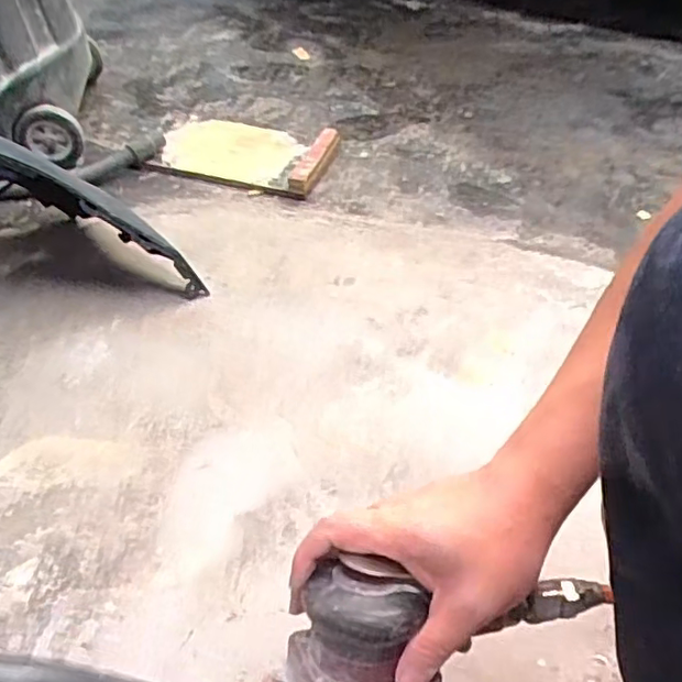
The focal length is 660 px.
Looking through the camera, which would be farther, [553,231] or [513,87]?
[513,87]

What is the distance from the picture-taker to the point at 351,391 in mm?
814

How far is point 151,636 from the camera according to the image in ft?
1.811

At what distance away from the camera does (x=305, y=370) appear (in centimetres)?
84.8

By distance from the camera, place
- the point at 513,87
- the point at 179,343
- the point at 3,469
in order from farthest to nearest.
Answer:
the point at 513,87 > the point at 179,343 > the point at 3,469

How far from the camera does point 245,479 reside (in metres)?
0.695

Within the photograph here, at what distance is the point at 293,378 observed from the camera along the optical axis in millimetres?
832

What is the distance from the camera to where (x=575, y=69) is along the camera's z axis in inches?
71.46

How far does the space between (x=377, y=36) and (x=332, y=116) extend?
59.8 centimetres

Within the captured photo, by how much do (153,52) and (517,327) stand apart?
1687mm

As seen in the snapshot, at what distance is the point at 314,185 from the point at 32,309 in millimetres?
588

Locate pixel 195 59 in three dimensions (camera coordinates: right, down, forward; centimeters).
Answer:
(-44.4, -85.7, 201.3)

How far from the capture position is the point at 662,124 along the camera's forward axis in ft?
5.014

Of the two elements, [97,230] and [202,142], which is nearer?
[97,230]

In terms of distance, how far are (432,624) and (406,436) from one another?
0.411m

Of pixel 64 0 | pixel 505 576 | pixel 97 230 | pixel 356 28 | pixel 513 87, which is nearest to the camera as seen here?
pixel 505 576

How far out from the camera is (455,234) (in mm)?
1186

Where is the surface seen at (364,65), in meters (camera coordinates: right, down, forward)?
(0.068, -0.787, 1.884)

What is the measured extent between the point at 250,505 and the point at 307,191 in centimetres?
80.3

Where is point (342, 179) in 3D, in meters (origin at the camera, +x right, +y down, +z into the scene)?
(0.003, -0.332, 1.359)

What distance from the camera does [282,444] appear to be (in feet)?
2.430

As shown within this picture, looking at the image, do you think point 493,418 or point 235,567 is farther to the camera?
point 493,418

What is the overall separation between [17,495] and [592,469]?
597 mm
